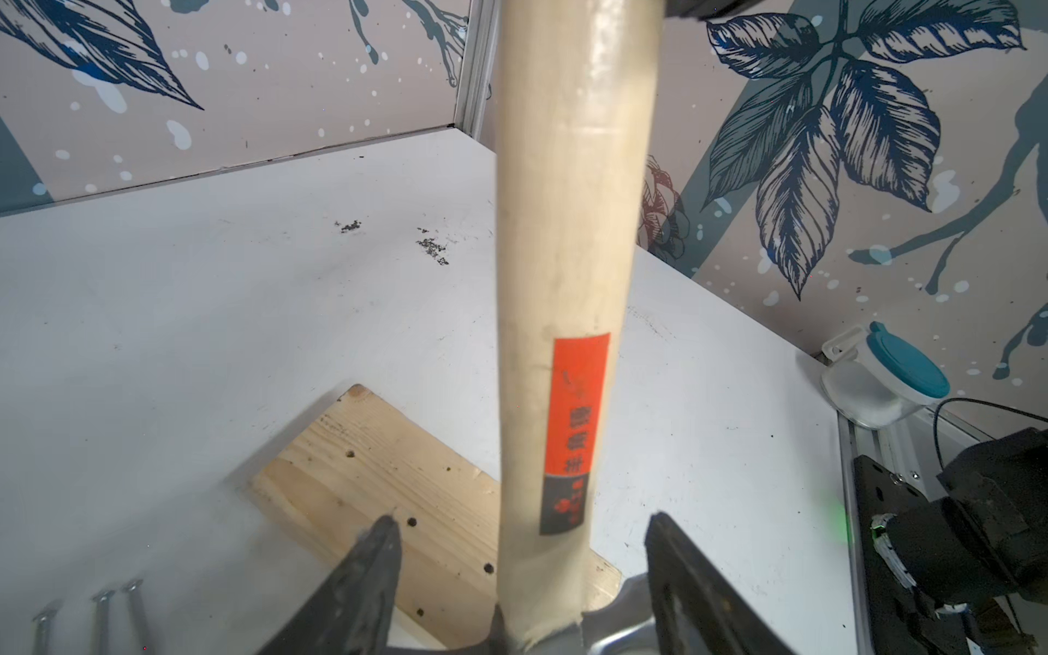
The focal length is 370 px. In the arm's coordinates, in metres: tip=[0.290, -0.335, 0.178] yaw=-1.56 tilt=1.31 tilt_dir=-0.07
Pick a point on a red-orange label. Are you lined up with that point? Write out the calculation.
Red-orange label: pixel (580, 356)
Spot straight below the gripper: (509, 545)
Error right in the picture: about 0.003 m
Error up in the picture: about 0.022 m
Picture right, in the arm's axes = (cos(yaw), sin(yaw)) = (cos(-1.56), sin(-1.56)) = (0.011, -1.000)
Picture up, in the arm's axes = (-sin(yaw), cos(yaw)) = (1.000, 0.011)
Move = error right * picture right + error up * picture up = 0.003 * (0.011, -1.000) + 0.022 * (1.000, 0.011) = (0.022, -0.003) m
Target = tip + move = (0.290, -0.335) + (0.022, -0.003) = (0.312, -0.338) m
Length of the move = sqrt(0.022^2 + (-0.003)^2) = 0.022 m
Lined up (within 0.02 m)? 0.022 >= 0.02, so no
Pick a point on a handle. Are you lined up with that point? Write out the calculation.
Handle: pixel (576, 51)
Spot straight below the gripper: (509, 545)
Error right in the picture: about -0.016 m (measured in the arm's xy plane; from this camera angle, the point appears right of the landing spot)
Error up in the picture: about 0.039 m
Picture right, in the arm's axes = (cos(yaw), sin(yaw)) = (cos(-1.56), sin(-1.56)) = (0.011, -1.000)
Picture up, in the arm's axes = (-sin(yaw), cos(yaw)) = (1.000, 0.011)
Move = error right * picture right + error up * picture up = -0.016 * (0.011, -1.000) + 0.039 * (1.000, 0.011) = (0.039, 0.016) m
Target = tip + move = (0.290, -0.335) + (0.039, 0.016) = (0.329, -0.319) m
Length of the move = sqrt(0.039^2 + 0.016^2) = 0.042 m
Lined up (within 0.02 m)? 0.042 >= 0.02, so no
